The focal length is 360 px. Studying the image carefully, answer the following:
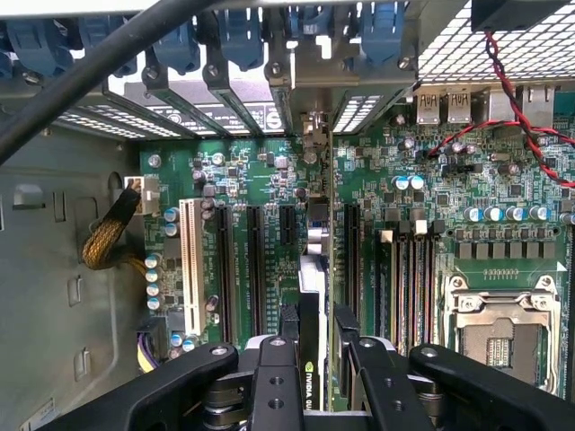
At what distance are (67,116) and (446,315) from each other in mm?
234

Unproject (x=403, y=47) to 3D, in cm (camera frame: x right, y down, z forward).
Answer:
(3.7, -5.4, 11.0)

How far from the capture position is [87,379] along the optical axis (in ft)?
0.596

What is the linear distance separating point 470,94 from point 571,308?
0.501ft

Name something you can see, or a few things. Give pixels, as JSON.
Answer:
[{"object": "gpu", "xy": [313, 270]}]

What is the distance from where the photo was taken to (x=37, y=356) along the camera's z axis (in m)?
0.148

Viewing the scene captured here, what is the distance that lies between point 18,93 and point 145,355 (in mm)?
149

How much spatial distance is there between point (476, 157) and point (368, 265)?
94 mm

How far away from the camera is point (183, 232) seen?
21.8 cm

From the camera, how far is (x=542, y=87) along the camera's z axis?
0.609ft

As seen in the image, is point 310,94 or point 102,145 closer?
point 310,94

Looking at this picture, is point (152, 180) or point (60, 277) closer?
point (60, 277)

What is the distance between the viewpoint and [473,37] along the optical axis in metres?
0.127

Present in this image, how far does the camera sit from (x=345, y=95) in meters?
0.126

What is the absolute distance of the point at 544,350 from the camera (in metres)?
0.226

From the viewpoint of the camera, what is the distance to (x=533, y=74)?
0.173 meters

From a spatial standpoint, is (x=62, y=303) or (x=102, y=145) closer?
(x=62, y=303)

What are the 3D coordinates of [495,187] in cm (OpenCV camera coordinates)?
(13.0, -2.0, 21.9)
